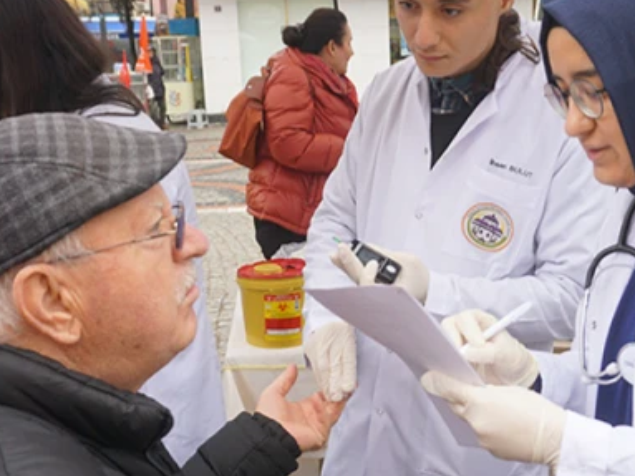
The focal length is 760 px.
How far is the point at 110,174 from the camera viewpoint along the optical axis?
110 centimetres

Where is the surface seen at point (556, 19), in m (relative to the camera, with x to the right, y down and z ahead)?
(0.39, -0.36, 1.19)

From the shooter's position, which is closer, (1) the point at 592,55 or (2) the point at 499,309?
(1) the point at 592,55

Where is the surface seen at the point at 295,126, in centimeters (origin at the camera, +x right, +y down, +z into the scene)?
(-11, -61, 414)

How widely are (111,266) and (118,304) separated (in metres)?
0.06

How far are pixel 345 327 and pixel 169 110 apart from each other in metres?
18.6

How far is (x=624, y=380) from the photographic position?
1322 mm

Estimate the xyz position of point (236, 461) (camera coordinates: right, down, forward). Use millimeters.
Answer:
(-158, 443, 1540)

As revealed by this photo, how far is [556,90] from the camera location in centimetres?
129

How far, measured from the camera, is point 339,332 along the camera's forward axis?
187cm

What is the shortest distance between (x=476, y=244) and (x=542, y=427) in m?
0.74

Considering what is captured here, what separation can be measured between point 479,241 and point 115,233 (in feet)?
3.20

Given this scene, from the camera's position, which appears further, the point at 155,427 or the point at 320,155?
the point at 320,155

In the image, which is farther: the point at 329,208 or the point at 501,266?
the point at 329,208

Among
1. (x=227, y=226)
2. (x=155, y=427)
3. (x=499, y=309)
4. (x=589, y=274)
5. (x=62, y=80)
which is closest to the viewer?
(x=155, y=427)

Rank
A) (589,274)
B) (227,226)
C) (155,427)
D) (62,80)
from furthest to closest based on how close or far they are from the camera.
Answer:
(227,226) > (62,80) > (589,274) > (155,427)

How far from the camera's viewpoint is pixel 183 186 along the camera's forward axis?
80.9 inches

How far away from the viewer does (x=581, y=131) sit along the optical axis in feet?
4.04

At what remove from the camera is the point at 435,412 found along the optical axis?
1816 millimetres

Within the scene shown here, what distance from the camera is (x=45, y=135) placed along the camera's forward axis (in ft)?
3.58

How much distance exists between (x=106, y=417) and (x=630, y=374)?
2.78 feet

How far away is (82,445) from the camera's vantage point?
106 centimetres

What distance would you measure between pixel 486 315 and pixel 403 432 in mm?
487
